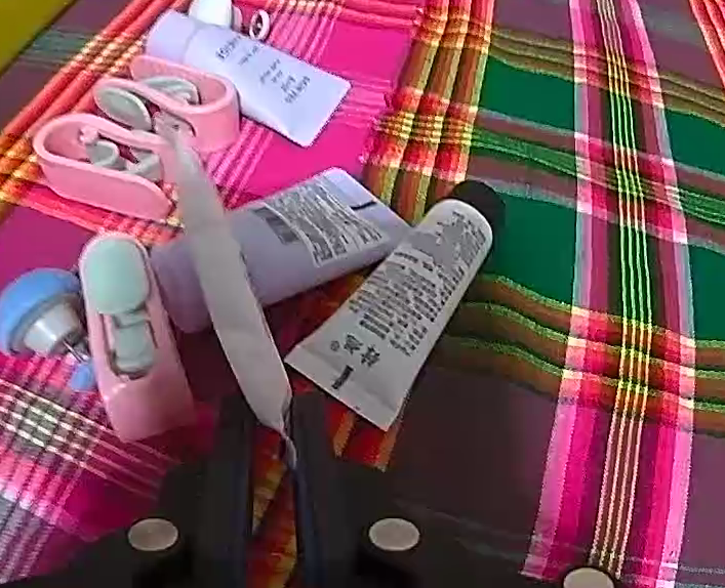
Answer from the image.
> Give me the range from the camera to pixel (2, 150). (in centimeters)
Estimated at 18.7 centimeters.
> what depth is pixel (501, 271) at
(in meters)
I'd estimate 0.171 meters.
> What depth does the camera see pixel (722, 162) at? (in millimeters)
Roughly 210 millimeters from the viewpoint.
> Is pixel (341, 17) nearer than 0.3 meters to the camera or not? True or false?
True.
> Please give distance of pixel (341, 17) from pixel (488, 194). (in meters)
Close to 0.122 meters.
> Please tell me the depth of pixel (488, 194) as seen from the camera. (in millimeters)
Maybe 168 millimeters.
